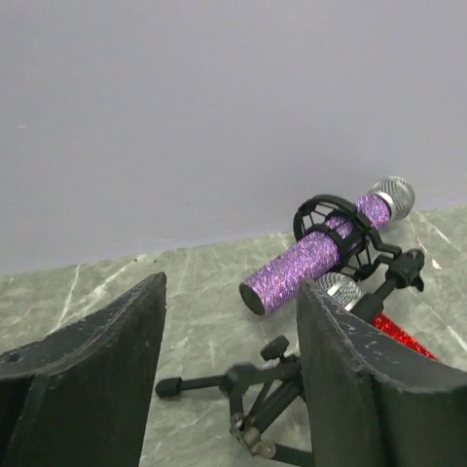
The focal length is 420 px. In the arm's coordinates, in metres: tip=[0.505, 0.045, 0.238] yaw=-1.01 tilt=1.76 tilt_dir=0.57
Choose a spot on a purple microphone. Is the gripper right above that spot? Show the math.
Purple microphone: pixel (310, 257)
Going straight down, the gripper lands: below the picture
Error right in the picture ≈ 0.068 m
Error up in the picture ≈ 0.179 m
Picture right, in the arm's axes = (cos(yaw), sin(yaw)) = (cos(-1.01), sin(-1.01)) = (0.532, -0.847)
Picture up, in the arm's axes = (-sin(yaw), cos(yaw)) = (0.847, 0.532)
Move = error right × picture right + error up × picture up = 0.068 × (0.532, -0.847) + 0.179 × (0.847, 0.532) = (0.188, 0.038) m
Target = tip + move = (0.505, 0.045) + (0.188, 0.038) = (0.693, 0.083) m
Length of the move = √(0.188² + 0.038²) = 0.192 m
Lined up (within 0.02 m)? 0.192 ≥ 0.02, so no
